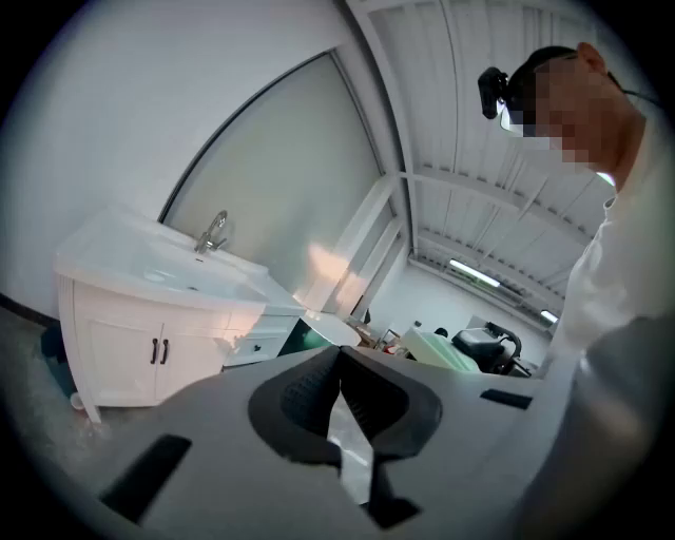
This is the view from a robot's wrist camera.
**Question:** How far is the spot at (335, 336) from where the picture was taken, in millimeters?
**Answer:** Estimated at 1470 mm.

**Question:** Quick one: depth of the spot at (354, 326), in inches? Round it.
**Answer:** It's about 86 in away.

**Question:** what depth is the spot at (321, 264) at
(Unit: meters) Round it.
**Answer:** It's roughly 1.84 m from the lens.

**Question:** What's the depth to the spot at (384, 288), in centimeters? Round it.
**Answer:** 356 cm from the camera.

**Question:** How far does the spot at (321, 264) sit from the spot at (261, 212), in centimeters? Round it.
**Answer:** roughly 94 cm

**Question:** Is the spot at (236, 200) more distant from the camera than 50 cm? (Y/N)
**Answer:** Y

